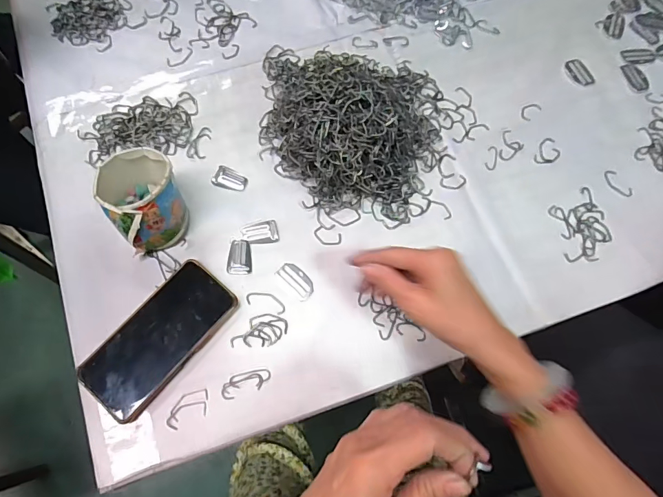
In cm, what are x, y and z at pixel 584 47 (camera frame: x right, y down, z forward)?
(35.0, -28.0, 60.5)

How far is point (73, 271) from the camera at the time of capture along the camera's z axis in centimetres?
44.4

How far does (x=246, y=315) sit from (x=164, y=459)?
16.1 centimetres

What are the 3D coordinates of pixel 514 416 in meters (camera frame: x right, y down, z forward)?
(0.134, 0.124, 0.317)

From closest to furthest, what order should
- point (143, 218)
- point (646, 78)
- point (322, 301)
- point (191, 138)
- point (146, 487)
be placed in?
point (143, 218) < point (322, 301) < point (191, 138) < point (646, 78) < point (146, 487)

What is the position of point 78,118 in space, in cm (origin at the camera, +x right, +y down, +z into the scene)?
(-32.9, -16.9, 50.0)

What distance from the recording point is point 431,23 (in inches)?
23.66

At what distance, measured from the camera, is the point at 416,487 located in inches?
9.62

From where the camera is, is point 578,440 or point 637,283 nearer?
point 578,440

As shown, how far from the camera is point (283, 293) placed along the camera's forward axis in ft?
1.499

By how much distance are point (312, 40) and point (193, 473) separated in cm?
111.0

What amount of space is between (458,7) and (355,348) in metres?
0.512

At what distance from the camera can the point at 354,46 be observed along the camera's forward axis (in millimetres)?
583

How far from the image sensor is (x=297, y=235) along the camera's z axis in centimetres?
48.0

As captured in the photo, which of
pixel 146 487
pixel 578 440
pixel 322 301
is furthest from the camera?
pixel 146 487

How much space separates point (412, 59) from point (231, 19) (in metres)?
0.265

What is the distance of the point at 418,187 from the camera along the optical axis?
51.2cm

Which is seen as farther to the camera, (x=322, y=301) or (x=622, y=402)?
(x=622, y=402)

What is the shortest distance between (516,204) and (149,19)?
56.2cm

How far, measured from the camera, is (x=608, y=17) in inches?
24.64

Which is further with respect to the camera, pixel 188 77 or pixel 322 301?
pixel 188 77

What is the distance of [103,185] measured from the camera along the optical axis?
0.413 meters

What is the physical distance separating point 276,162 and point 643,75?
1.663 ft
